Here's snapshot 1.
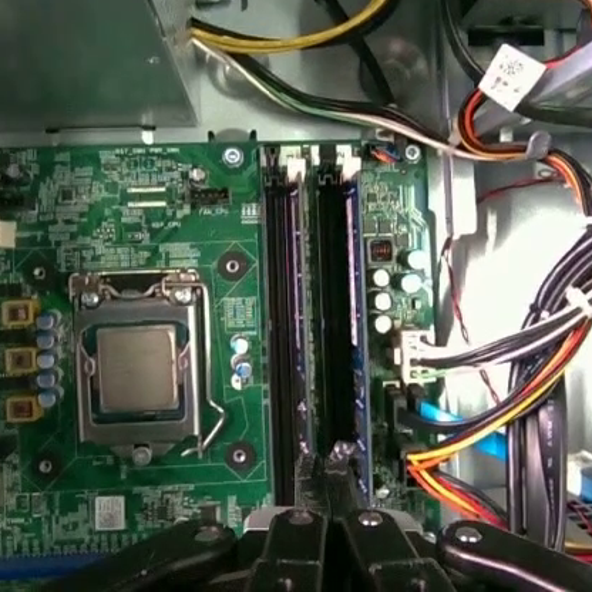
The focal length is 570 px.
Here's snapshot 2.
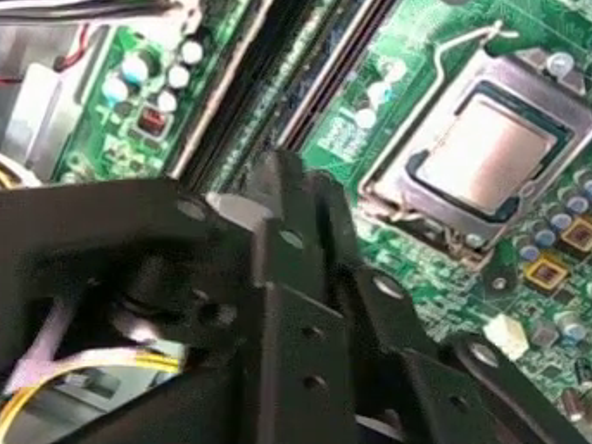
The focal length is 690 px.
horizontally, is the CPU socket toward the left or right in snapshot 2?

Right.

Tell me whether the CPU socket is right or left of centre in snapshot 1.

Left.

